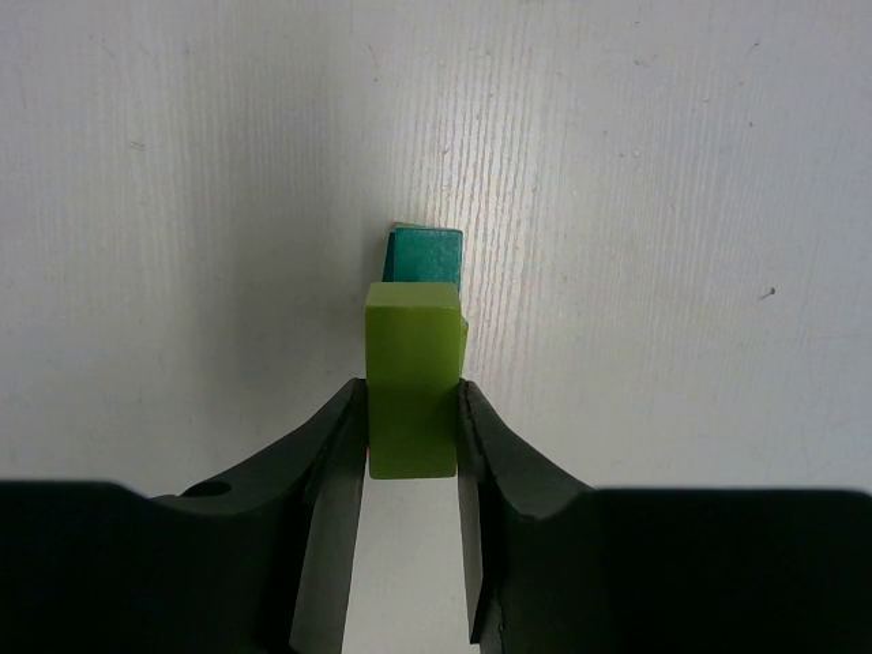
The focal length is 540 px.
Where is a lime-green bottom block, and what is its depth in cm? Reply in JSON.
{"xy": [413, 319], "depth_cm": 13.2}
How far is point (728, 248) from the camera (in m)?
0.280
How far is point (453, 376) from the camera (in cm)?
13.8
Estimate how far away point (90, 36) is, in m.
0.233
